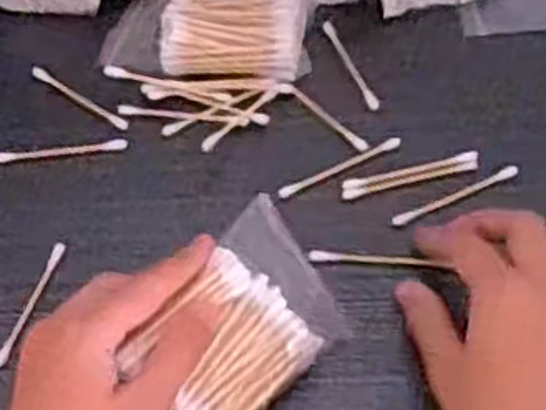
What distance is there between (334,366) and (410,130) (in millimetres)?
146

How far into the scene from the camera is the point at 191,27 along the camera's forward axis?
546 mm

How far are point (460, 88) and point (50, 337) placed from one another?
27.4 cm

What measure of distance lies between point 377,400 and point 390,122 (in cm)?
16.2

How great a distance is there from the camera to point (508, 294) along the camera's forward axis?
0.414 metres

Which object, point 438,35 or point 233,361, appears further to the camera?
point 438,35

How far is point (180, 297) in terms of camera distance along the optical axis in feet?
1.368

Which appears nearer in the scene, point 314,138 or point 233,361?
point 233,361

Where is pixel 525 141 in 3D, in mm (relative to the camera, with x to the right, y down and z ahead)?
(125, -31, 535)

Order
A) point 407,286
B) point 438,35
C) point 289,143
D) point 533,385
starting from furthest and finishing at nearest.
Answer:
point 438,35 → point 289,143 → point 407,286 → point 533,385

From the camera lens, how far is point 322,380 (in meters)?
0.448

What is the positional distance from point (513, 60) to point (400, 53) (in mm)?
59

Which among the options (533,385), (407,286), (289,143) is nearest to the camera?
(533,385)

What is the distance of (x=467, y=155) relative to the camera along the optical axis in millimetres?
528

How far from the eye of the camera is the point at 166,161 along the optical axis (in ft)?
1.709

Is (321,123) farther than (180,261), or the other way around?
(321,123)

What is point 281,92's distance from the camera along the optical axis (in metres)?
0.553

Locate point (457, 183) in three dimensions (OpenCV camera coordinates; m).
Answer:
(0.089, -0.010, 0.517)

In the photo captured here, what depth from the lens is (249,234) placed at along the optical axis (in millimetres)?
450

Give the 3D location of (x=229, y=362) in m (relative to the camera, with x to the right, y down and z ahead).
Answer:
(-0.017, 0.064, 0.415)

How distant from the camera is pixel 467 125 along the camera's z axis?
1.776ft

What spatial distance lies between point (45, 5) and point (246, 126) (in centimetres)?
14.3

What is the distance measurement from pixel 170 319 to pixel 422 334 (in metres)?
0.108
